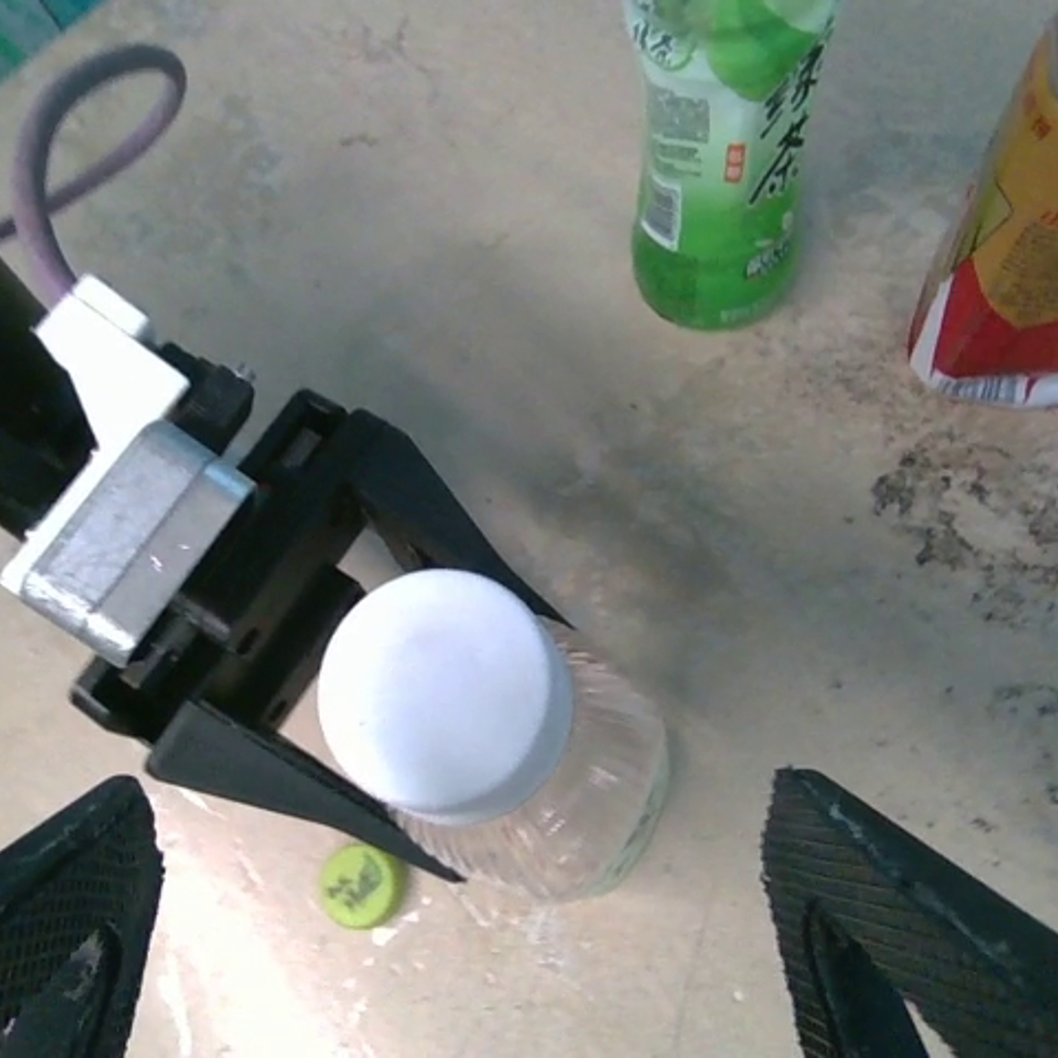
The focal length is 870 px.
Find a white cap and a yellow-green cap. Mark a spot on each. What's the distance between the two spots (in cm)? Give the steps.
White cap: at (444, 682), depth ≈ 13.2 cm
Yellow-green cap: at (362, 880), depth ≈ 31.6 cm
Offset in the image plane ≈ 11.1 cm
Depth offset = 31.6 − 13.2 = 18.4 cm
Total distance = √(offset in the image plane² + depth offset²) = √(11.1² + 18.4²) = 21.5 cm
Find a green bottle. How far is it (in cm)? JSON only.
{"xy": [728, 65], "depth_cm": 25.1}
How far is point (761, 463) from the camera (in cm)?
35.1
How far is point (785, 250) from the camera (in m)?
0.343
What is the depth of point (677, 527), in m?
0.349
